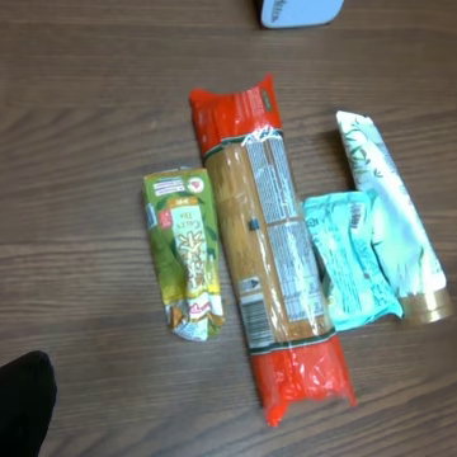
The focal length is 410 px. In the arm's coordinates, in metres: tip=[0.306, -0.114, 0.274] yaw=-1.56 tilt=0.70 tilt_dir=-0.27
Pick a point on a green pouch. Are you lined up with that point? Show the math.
Green pouch: pixel (188, 255)
Spot straight below the gripper: (192, 335)
Error right in the picture ≈ -0.007 m
Error up in the picture ≈ 0.062 m
Picture right, in the arm's axes = (cos(yaw), sin(yaw)) = (cos(-1.56), sin(-1.56)) = (0.011, -1.000)
Picture up, in the arm's axes = (-sin(yaw), cos(yaw)) = (1.000, 0.011)
Move = error right * picture right + error up * picture up = -0.007 * (0.011, -1.000) + 0.062 * (1.000, 0.011) = (0.062, 0.008) m
New position = tip + move = (0.306, -0.114) + (0.062, 0.008) = (0.368, -0.106) m
Distance to move = sqrt(0.062^2 + 0.008^2) = 0.063 m
Lined up (within 0.02 m)? 0.063 >= 0.02, so no
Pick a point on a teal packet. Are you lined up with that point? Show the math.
Teal packet: pixel (351, 259)
Spot straight below the gripper: (192, 335)
Error right in the picture ≈ 0.139 m
Error up in the picture ≈ 0.067 m
Picture right, in the arm's axes = (cos(yaw), sin(yaw)) = (cos(-1.56), sin(-1.56)) = (0.011, -1.000)
Picture up, in the arm's axes = (-sin(yaw), cos(yaw)) = (1.000, 0.011)
Move = error right * picture right + error up * picture up = 0.139 * (0.011, -1.000) + 0.067 * (1.000, 0.011) = (0.069, -0.138) m
New position = tip + move = (0.306, -0.114) + (0.069, -0.138) = (0.375, -0.252) m
Distance to move = sqrt(0.069^2 + (-0.138)^2) = 0.154 m
Lined up (within 0.02 m)? 0.154 >= 0.02, so no
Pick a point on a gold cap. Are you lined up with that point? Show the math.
Gold cap: pixel (428, 306)
Spot straight below the gripper: (192, 335)
Error right in the picture ≈ 0.206 m
Error up in the picture ≈ 0.025 m
Picture right, in the arm's axes = (cos(yaw), sin(yaw)) = (cos(-1.56), sin(-1.56)) = (0.011, -1.000)
Picture up, in the arm's axes = (-sin(yaw), cos(yaw)) = (1.000, 0.011)
Move = error right * picture right + error up * picture up = 0.206 * (0.011, -1.000) + 0.025 * (1.000, 0.011) = (0.027, -0.206) m
New position = tip + move = (0.306, -0.114) + (0.027, -0.206) = (0.333, -0.320) m
Distance to move = sqrt(0.027^2 + (-0.206)^2) = 0.208 m
Lined up (within 0.02 m)? 0.208 >= 0.02, so no
